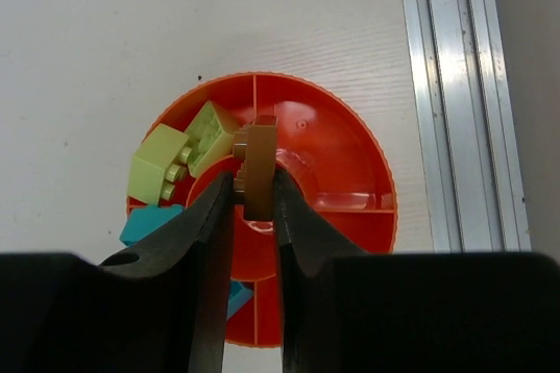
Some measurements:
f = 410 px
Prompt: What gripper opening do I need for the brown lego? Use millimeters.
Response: 11

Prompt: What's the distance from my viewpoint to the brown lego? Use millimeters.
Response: 138

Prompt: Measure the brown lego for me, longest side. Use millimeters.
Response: 33

